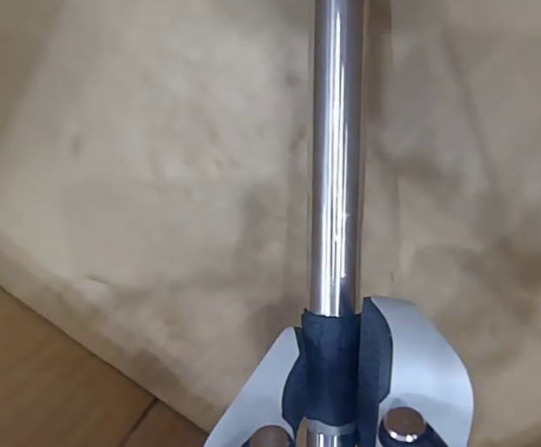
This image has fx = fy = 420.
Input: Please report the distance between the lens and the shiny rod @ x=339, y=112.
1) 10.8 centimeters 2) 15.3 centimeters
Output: 1
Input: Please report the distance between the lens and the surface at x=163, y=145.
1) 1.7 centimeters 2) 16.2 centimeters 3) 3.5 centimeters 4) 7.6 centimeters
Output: 2
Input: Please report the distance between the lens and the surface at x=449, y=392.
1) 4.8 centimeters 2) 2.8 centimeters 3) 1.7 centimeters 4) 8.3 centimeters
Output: 4
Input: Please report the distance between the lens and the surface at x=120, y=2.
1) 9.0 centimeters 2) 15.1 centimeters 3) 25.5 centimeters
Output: 2
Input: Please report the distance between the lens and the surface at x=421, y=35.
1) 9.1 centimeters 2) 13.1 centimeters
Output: 2
